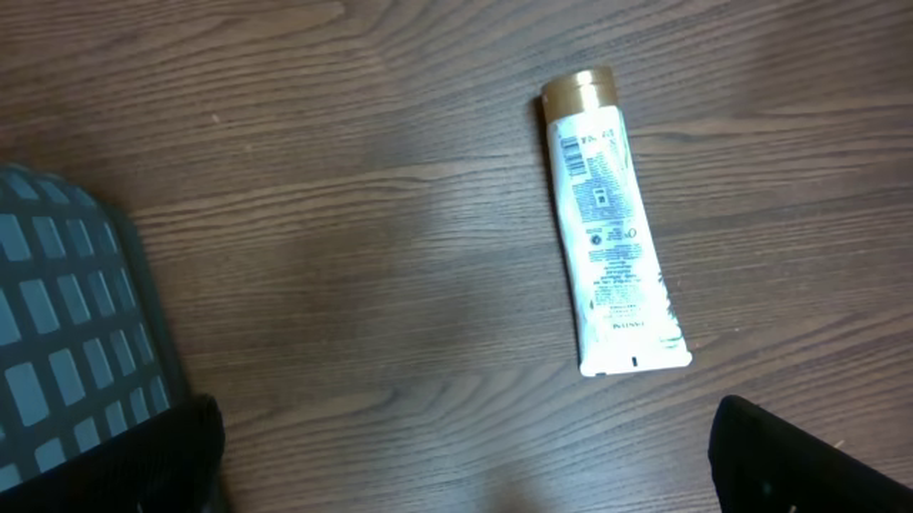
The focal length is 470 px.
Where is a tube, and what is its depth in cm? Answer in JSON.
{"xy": [609, 228], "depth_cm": 30.5}
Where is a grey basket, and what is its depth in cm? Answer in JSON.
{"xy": [72, 342], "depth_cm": 22.2}
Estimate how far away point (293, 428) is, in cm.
35.1
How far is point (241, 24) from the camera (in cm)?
32.6
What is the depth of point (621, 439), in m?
0.358
